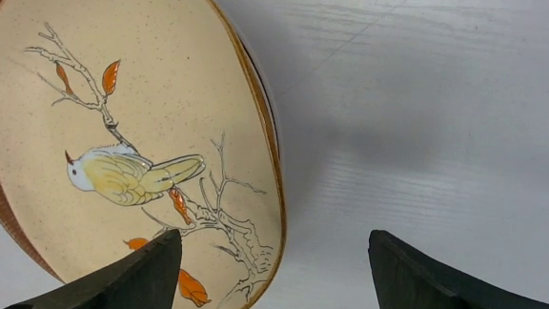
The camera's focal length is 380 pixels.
Because of the painted bird, which side of the frame is the safe lane, left or right?
=> right
If you counted objects on each side of the photo's vertical midline, which side's count, left or right, would leave out the painted bird?
=> right
